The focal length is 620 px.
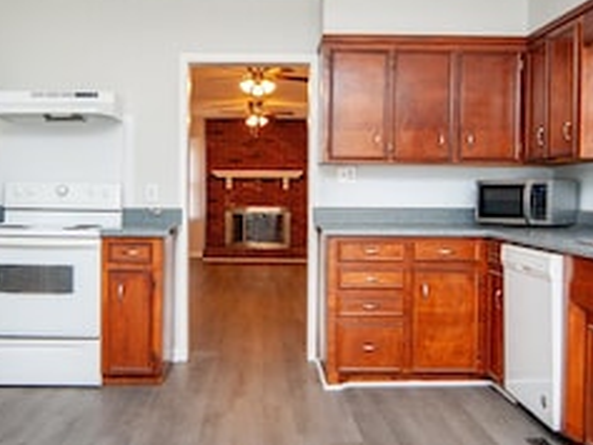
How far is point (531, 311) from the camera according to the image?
125 inches

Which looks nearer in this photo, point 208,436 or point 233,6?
point 208,436

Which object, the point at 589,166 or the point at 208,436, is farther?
the point at 589,166

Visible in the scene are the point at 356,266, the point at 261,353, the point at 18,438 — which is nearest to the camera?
the point at 18,438

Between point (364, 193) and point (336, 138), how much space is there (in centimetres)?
52

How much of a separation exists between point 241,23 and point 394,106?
1234 millimetres

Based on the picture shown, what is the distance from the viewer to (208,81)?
7646 mm

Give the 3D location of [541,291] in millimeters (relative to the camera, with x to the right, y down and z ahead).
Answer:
(1157, 325, 3050)

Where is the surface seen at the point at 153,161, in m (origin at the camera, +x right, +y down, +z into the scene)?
(-1.00, -0.43, 4.26)

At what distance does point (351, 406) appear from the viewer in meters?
3.44

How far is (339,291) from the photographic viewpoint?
3728 mm

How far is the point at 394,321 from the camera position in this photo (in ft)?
12.4

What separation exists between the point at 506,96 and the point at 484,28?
476mm

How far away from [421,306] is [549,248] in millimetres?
959

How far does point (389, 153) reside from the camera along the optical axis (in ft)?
13.2

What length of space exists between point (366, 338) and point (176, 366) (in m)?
1.32

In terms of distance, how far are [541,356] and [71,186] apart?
3.07m

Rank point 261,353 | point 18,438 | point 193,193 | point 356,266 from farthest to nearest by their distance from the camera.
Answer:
point 193,193
point 261,353
point 356,266
point 18,438

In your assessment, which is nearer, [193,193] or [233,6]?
[233,6]

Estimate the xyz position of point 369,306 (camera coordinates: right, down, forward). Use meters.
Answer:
(0.42, 0.50, 3.75)

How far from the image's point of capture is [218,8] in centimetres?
430

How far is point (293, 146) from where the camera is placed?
1069cm

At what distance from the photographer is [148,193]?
426 centimetres
